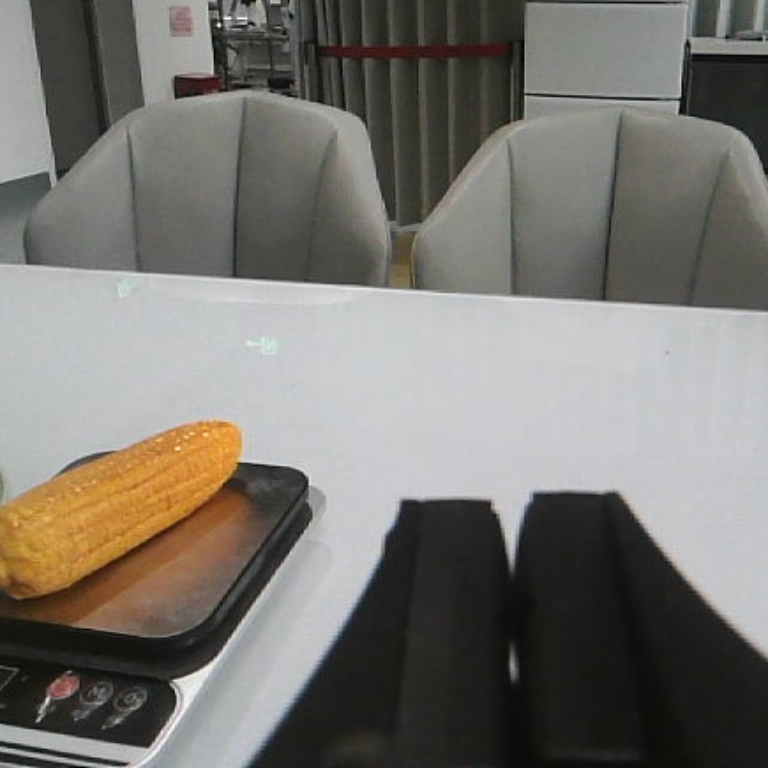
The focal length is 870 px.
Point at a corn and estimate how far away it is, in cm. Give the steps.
Position in the image: (97, 511)
Endpoints: (88, 463), (135, 545)
Size in pixels = √((135 - 88)² + (545 - 463)²) = 95 px
Actual size ≈ 4.4 cm
Depth = focal length · actual size / size in pixels = 870 · 4.4 / 95 = 40.3 cm
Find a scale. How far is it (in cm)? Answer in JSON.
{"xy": [82, 675], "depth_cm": 34.9}
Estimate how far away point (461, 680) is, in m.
0.076
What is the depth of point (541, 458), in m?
0.573
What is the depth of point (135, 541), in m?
0.397
